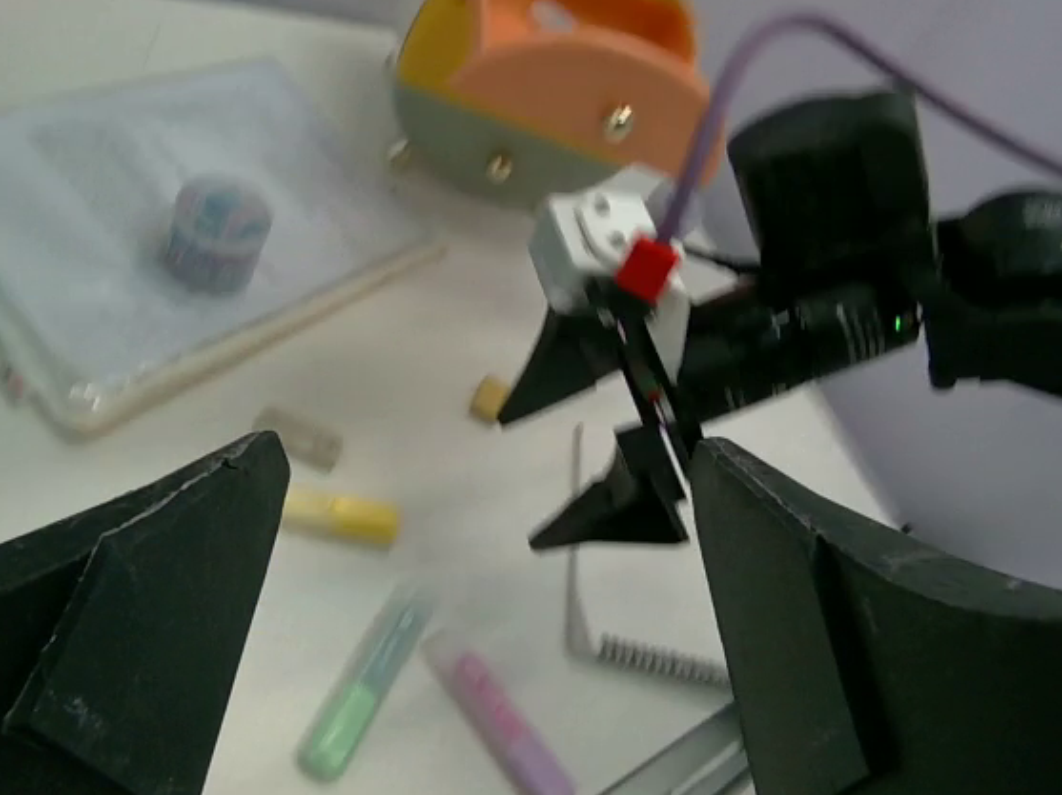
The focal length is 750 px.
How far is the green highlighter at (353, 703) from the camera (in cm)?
41.4
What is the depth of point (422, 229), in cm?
62.9
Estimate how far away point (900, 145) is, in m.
0.27
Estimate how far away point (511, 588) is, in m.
0.50
